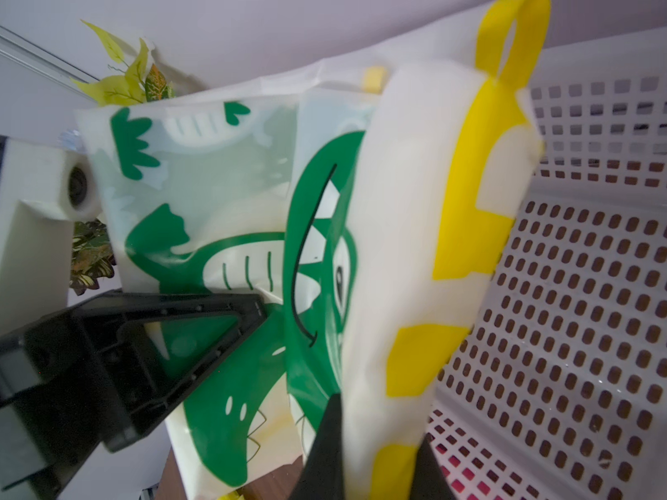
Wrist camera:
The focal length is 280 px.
Operator: For this image, determine the depth of the spot at pixel (166, 218).
Robot: About 149 millimetres.
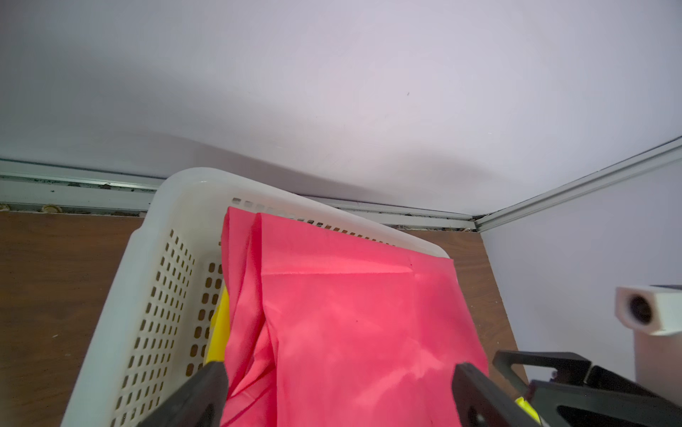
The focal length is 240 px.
Operator: For this image, determine the depth of the spot at pixel (386, 215).
Robot: About 458 millimetres.
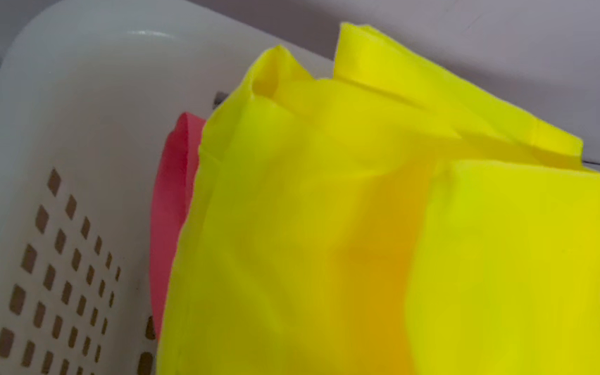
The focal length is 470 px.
Operator: For this image, determine the depth of the spot at pixel (470, 29).
Robot: About 226 millimetres.
